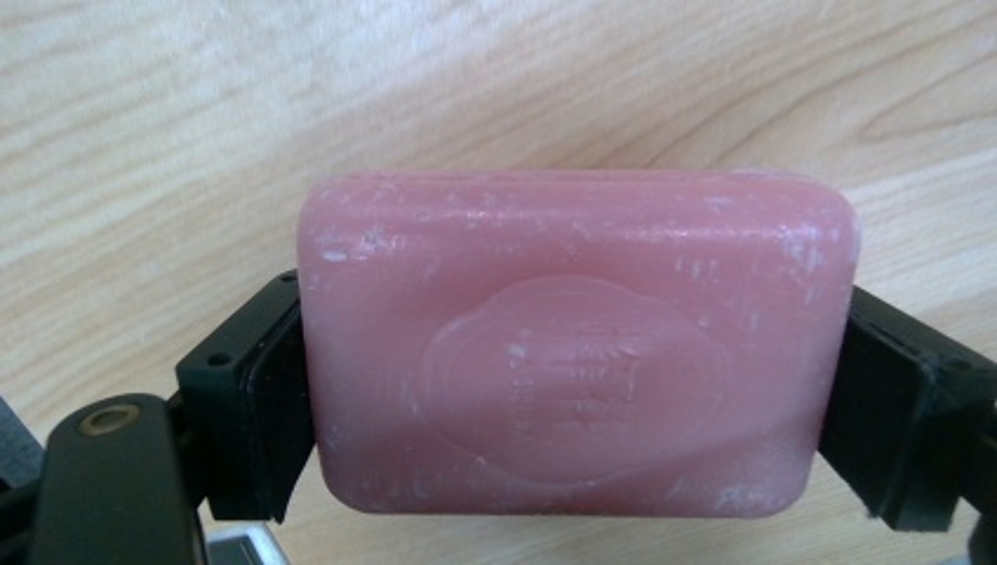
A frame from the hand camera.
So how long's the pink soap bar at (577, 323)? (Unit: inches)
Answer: 2.8 inches
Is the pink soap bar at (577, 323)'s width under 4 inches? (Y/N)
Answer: Y
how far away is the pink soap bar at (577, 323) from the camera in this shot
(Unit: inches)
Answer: 2.6 inches
